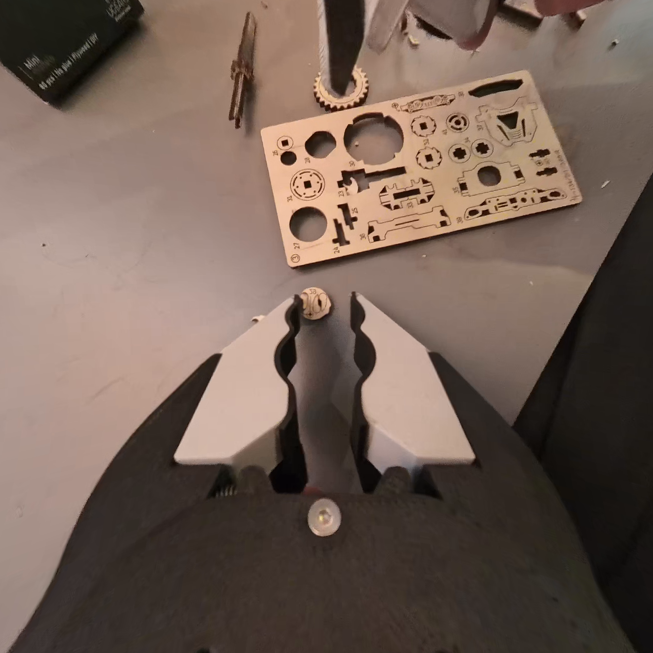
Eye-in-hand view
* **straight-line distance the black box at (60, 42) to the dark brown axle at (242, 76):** 4.5 inches.
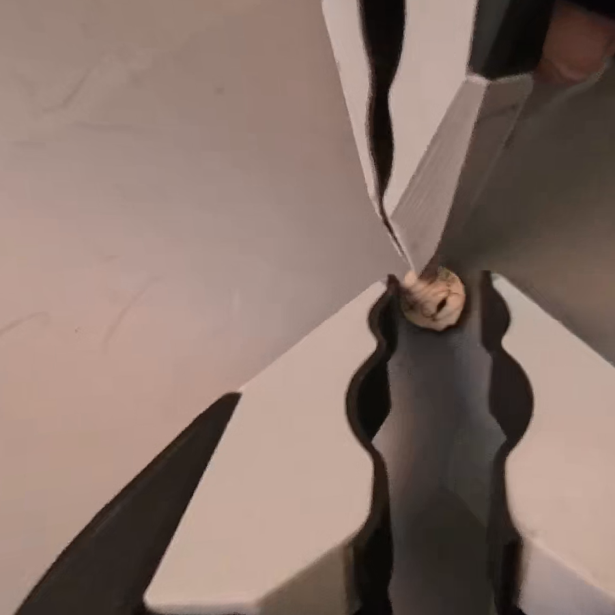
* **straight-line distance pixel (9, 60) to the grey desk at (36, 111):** 0.8 inches.
